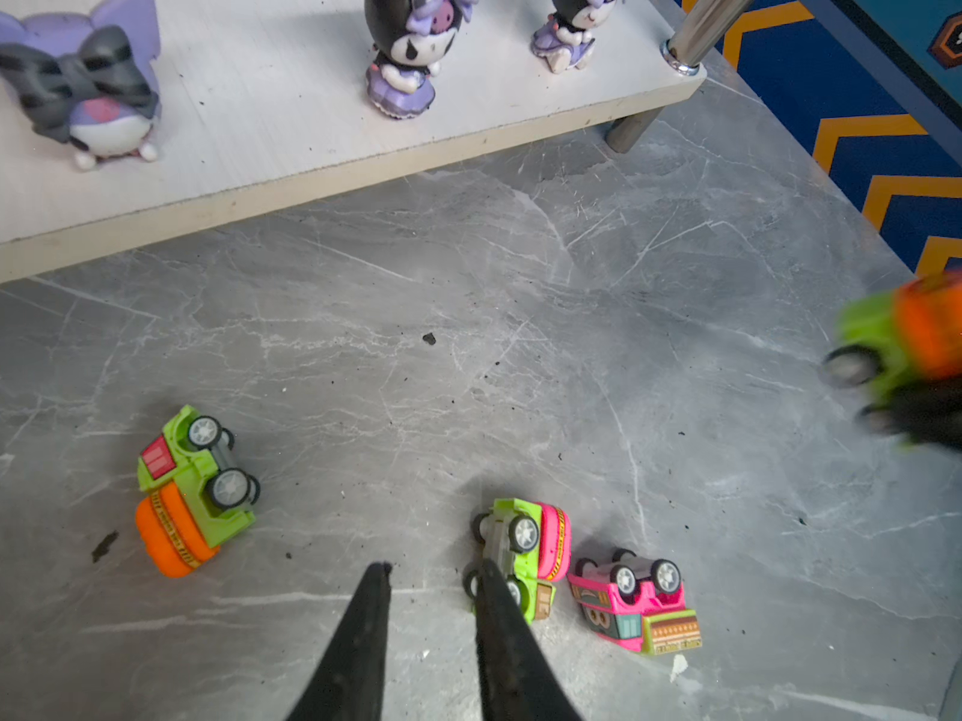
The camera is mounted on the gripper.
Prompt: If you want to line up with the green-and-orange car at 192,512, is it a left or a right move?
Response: Left.

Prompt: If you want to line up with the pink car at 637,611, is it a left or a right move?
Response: Right.

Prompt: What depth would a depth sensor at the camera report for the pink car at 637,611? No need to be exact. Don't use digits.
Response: Seventeen centimetres.

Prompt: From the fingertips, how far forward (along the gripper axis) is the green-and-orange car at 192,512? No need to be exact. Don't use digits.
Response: Four centimetres.

